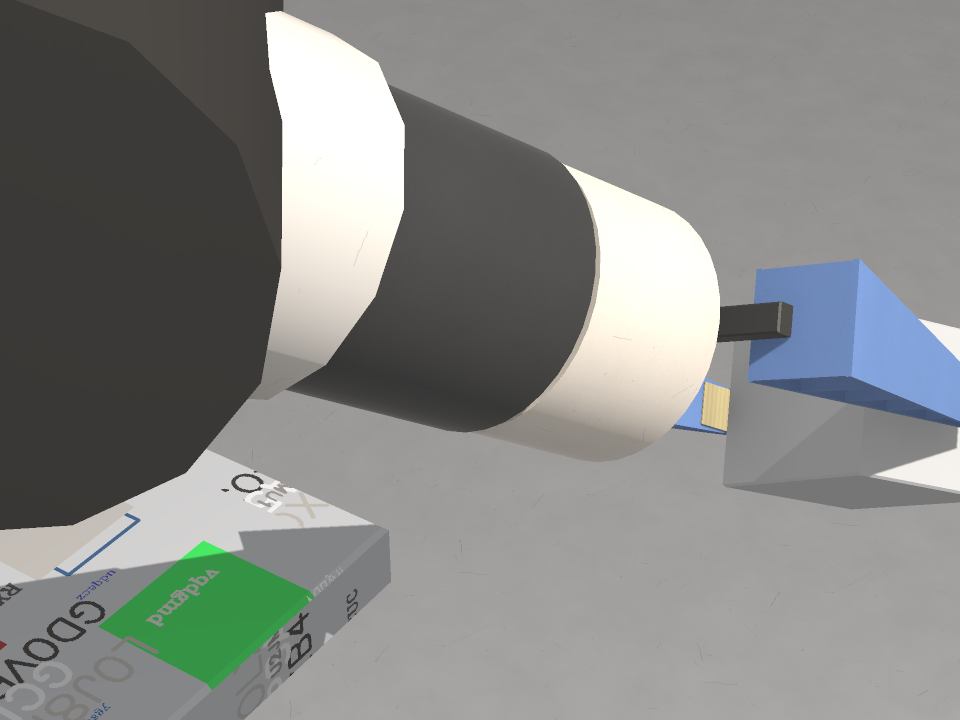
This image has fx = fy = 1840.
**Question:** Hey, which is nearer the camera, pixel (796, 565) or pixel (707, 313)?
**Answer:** Pixel (707, 313)

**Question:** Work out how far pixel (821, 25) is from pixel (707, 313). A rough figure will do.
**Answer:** Roughly 257 cm

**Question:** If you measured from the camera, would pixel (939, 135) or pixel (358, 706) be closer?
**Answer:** Pixel (358, 706)

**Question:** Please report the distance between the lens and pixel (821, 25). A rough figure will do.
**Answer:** Roughly 293 cm

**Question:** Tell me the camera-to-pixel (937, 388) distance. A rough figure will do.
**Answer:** Roughly 51 cm

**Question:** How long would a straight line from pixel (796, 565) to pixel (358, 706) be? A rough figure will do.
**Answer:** Roughly 48 cm

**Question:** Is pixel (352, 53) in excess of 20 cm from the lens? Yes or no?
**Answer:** Yes

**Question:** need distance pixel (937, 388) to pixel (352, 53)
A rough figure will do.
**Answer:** Roughly 21 cm

